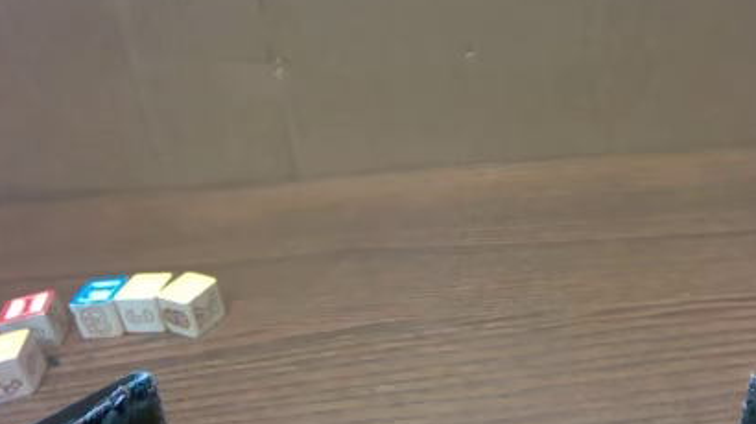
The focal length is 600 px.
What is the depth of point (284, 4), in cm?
56.5
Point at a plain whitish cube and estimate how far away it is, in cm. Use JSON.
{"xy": [189, 297], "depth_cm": 40.7}
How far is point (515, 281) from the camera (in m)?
0.441
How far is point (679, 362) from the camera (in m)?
0.351
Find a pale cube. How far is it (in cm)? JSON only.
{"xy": [34, 312], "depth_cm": 40.3}
